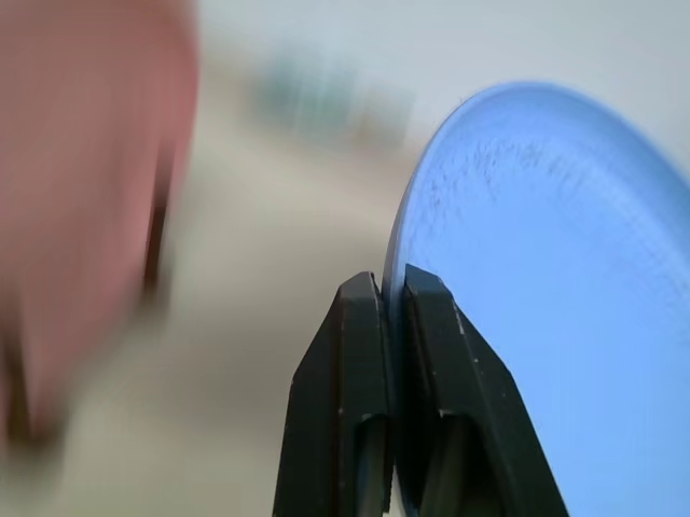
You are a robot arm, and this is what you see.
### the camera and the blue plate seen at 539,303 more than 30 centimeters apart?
no

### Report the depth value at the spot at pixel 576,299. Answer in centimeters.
15.1 centimeters

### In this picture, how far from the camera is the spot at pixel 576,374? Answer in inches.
5.4 inches

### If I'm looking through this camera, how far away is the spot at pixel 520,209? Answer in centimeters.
14.9 centimeters

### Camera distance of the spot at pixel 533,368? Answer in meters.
0.127 meters

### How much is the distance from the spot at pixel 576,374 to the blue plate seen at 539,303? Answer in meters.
0.025 meters

